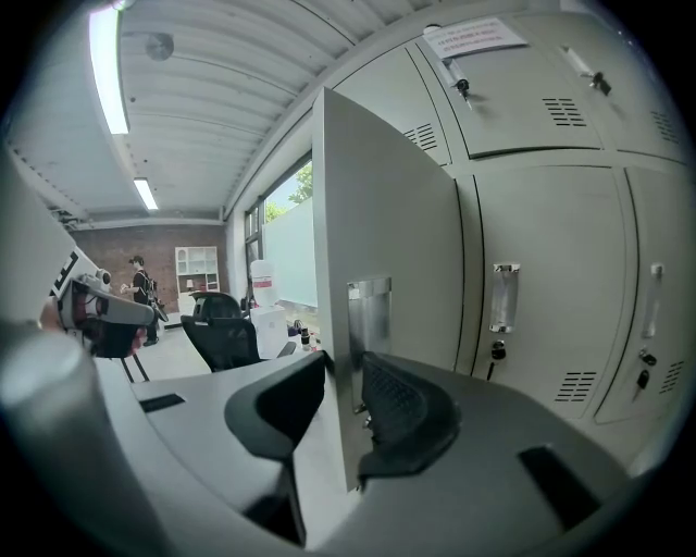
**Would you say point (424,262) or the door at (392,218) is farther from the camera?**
point (424,262)

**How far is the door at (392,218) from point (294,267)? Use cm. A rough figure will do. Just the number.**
213

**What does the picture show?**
A gripper holds the edge of an open locker door in a room where a person stands in the background.

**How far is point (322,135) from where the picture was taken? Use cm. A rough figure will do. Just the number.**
9

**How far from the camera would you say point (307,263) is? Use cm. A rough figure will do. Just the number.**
190

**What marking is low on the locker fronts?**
They have rows of short, dark vent slots.

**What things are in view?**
Lockers, keys, a gripper, an office chair, a person, shelves, a window and ceiling lights.

